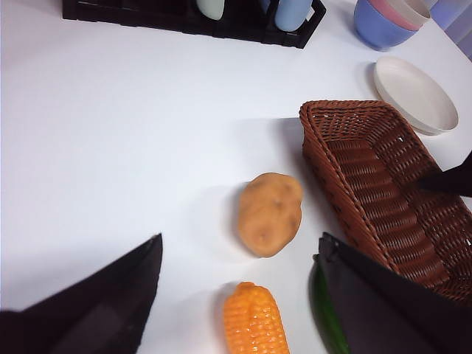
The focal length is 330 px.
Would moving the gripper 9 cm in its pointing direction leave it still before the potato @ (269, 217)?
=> Yep
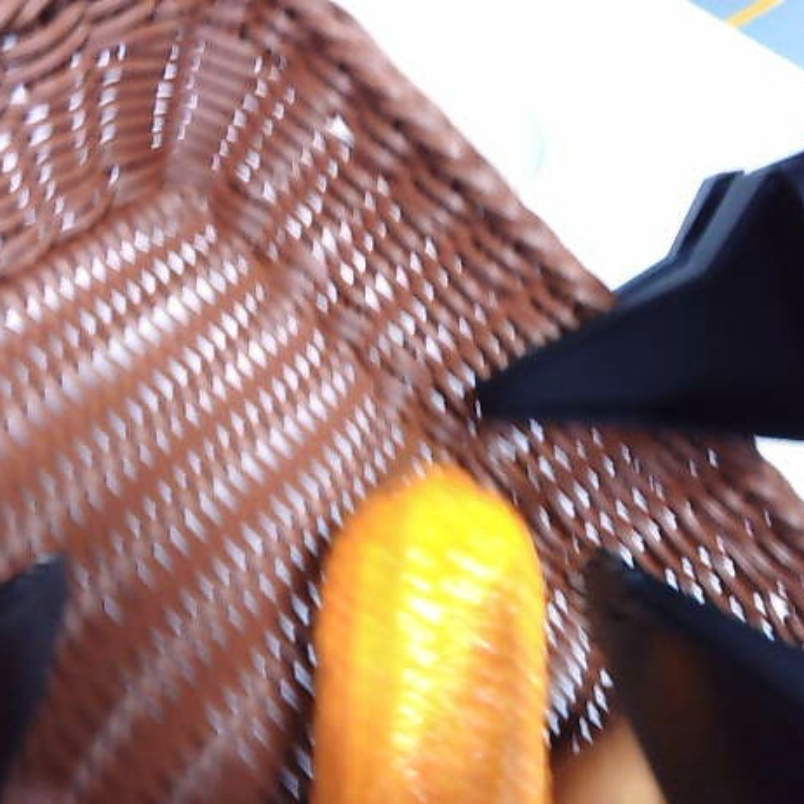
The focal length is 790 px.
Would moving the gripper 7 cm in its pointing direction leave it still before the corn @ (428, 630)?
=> Nope
